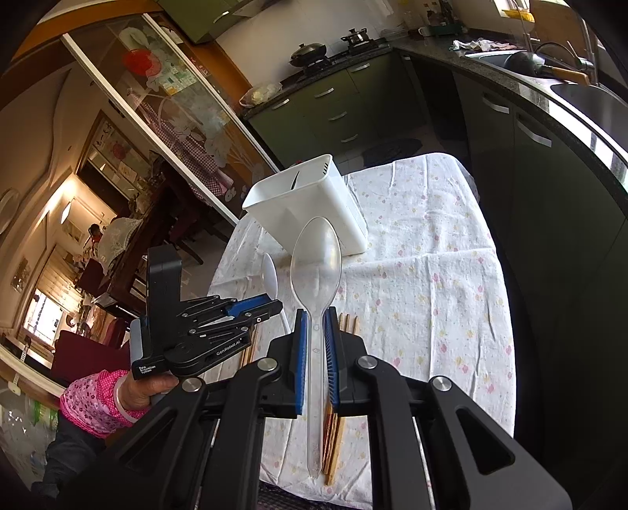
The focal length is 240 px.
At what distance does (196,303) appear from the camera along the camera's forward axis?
10.62 inches

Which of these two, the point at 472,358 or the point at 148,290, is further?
the point at 472,358

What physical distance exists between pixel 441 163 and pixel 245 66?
2267mm

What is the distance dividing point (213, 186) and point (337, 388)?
1454mm

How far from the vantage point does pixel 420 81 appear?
41.54 inches

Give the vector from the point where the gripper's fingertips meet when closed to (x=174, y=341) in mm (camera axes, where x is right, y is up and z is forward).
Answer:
(-125, -38, 56)

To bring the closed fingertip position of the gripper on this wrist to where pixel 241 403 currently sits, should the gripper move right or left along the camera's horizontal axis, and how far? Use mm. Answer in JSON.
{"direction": "left", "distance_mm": 23}

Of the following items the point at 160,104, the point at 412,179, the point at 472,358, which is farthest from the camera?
the point at 160,104

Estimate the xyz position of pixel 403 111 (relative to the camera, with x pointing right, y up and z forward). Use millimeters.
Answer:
(709, 1150, 1526)

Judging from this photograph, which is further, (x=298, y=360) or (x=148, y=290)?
(x=148, y=290)

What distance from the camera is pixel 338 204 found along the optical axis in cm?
31.3

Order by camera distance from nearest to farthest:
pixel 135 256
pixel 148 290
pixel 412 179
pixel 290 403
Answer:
1. pixel 290 403
2. pixel 148 290
3. pixel 412 179
4. pixel 135 256

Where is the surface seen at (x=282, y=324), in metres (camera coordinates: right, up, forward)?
(-0.049, -0.109, 0.393)

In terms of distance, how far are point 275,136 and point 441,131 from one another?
128.3 cm

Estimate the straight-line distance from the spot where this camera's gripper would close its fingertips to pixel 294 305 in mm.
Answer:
277

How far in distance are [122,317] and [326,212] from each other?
8.373 feet

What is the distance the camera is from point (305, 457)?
0.24 m

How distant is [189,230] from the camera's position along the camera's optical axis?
1.98 meters

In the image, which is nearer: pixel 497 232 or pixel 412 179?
pixel 412 179

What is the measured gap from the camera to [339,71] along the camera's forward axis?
1325 millimetres

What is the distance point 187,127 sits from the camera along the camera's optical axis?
1.16 meters

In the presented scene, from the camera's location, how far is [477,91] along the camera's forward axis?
1.606ft

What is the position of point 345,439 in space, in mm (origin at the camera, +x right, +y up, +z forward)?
(42, -222, 236)

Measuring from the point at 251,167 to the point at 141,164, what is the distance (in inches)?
92.52

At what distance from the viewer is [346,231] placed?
1.150 feet

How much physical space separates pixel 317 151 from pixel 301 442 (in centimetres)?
203.4

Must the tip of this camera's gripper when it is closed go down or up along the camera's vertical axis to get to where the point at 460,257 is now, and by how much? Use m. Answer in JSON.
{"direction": "up", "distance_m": 0.039}
